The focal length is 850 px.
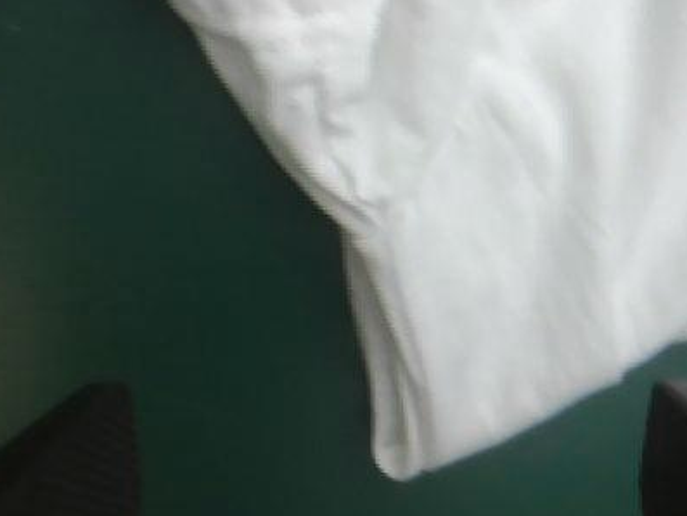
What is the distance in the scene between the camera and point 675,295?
23.2cm

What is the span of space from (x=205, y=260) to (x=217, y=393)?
0.119ft

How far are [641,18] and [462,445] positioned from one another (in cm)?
12.5

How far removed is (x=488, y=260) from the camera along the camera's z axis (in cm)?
22.8

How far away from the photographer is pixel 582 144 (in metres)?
0.224

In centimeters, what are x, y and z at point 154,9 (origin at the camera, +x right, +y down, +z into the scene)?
(-4.8, -6.4, 22.0)

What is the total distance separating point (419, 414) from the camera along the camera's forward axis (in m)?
0.235

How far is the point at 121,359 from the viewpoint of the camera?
0.232m

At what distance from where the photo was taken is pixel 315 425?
23.7 centimetres

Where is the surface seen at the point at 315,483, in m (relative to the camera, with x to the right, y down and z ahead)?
(-0.007, 0.062, 0.239)

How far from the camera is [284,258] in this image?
0.754ft

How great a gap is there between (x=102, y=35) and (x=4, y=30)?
0.079 ft

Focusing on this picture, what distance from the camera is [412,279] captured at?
0.229 meters

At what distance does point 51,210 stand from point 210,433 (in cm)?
7.2

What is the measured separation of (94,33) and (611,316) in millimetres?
155

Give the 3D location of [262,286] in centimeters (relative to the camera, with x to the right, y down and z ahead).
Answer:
(-2.2, 0.8, 23.1)

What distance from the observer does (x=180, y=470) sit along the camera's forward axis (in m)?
0.237

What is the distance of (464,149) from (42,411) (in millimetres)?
130
